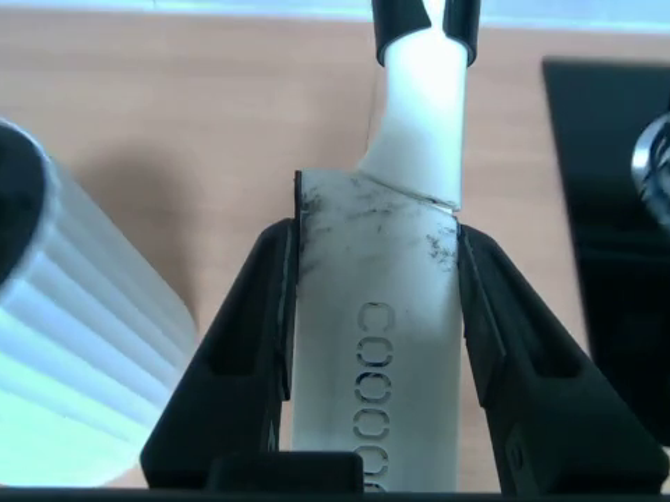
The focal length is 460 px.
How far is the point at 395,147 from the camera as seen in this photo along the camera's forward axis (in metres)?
0.136

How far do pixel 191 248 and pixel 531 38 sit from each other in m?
0.476

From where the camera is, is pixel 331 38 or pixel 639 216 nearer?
pixel 639 216

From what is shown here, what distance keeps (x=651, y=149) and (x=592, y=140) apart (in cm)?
5.6

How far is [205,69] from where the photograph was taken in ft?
1.906

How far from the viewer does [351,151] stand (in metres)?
0.510

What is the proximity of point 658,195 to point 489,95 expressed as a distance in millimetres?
208

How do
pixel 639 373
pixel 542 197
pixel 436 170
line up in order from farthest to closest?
pixel 542 197
pixel 639 373
pixel 436 170

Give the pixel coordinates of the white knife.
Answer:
(418, 126)

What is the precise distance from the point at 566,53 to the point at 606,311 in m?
0.331

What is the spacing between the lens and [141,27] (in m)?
0.640

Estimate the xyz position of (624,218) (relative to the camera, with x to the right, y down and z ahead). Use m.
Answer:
(0.280, -0.032, 0.436)

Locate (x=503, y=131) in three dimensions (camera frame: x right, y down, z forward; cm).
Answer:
(18.9, -13.4, 51.2)

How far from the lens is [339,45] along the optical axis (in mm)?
584

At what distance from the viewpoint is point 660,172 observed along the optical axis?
44.8 cm

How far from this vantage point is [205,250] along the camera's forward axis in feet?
1.527

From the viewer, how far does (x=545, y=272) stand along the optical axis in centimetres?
42.4
